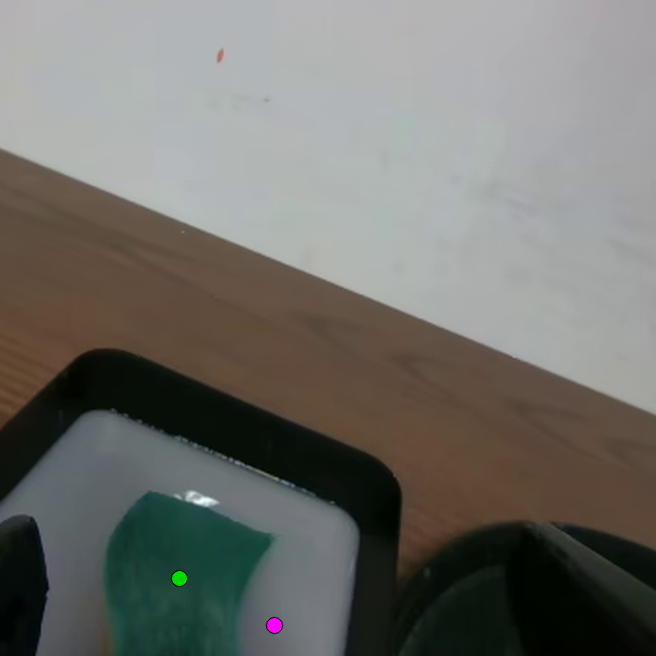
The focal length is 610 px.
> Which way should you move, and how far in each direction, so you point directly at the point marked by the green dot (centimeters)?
4.0 centimeters left; 12.5 centimeters down
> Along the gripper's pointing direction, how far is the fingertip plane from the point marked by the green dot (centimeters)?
10.6 centimeters
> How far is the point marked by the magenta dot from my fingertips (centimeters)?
20.0 centimeters
